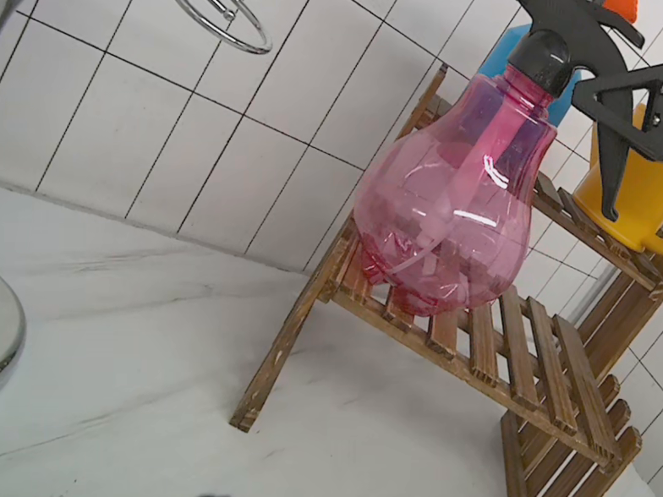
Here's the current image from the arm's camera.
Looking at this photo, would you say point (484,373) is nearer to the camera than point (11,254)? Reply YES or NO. YES
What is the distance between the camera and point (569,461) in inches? 20.4
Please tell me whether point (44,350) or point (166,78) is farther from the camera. point (166,78)
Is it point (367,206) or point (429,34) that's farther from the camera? point (429,34)
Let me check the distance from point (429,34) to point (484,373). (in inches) 14.2
